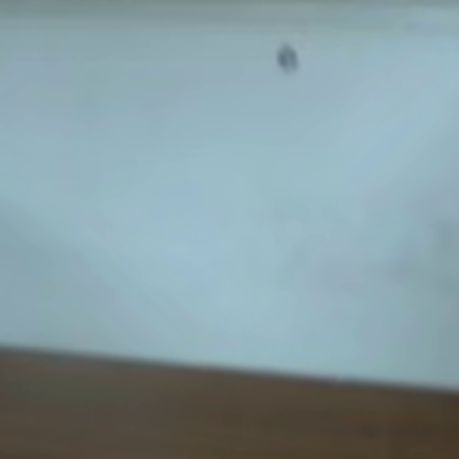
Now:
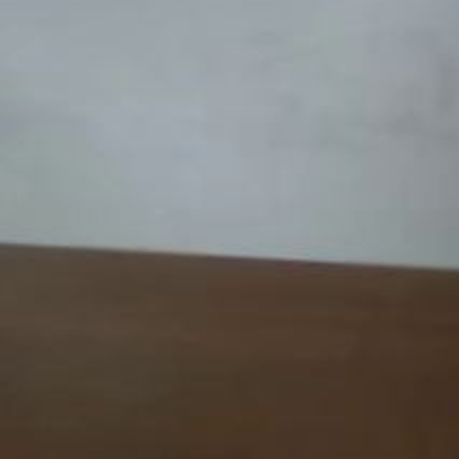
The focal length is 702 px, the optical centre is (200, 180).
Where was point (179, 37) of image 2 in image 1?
[197, 188]
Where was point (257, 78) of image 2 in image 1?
[268, 225]
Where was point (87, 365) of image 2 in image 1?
out of view
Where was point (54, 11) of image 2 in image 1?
[82, 161]
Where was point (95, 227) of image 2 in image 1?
[118, 337]
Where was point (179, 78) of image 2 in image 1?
[196, 222]
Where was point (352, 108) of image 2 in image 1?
[354, 253]
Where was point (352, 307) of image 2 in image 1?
[347, 433]
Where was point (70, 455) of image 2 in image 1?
out of view
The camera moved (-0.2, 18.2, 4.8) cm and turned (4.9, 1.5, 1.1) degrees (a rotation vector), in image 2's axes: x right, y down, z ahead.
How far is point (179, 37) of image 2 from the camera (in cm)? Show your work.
In image 1: (197, 188)
Lens distortion: small
With the camera's turn undone = (197, 188) rotated by (-4.9, -1.5, -1.1) degrees = (179, 249)
Disparity in y = 249 - 37 = 212 px
Pixels from centre = 249 - 180 = 69 px
Depth = (focal length * move down - pixels from centre * move ahead) / disparity = (702 * 18.2 - 69 * 4.8) / 212 = (12776.4 - 331.2) / 212 = 12445.2 / 212 = 58.7 cm
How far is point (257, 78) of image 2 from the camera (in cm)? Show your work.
In image 1: (268, 225)
Lens distortion: small
With the camera's turn undone = (268, 225) rotated by (-4.9, -1.5, -1.1) degrees = (251, 284)
Disparity in y = 284 - 78 = 206 px
Pixels from centre = 284 - 180 = 104 px
Depth = (focal length * move down - pixels from centre * move ahead) / disparity = (702 * 18.2 - 104 * 4.8) / 206 = (12776.4 - 499.2) / 206 = 12277.2 / 206 = 59.6 cm
